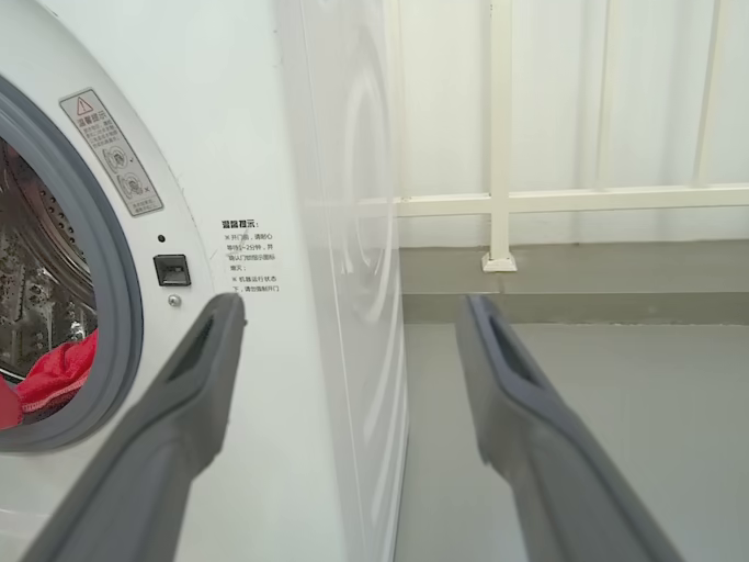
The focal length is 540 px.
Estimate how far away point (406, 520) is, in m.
0.662
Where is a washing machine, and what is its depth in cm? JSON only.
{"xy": [9, 40], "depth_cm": 31.0}
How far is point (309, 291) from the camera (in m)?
0.310
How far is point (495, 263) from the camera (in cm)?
112.3
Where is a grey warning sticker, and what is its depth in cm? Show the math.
Location: (82, 105)
Edges: (76, 94), (150, 211)
Size in pixels = √((150 − 76)² + (211 − 94)²) = 138 px
Actual size ≈ 8.0 cm
Depth = focal length × actual size / size in pixels = 540 × 8.0 / 138 = 31.3 cm
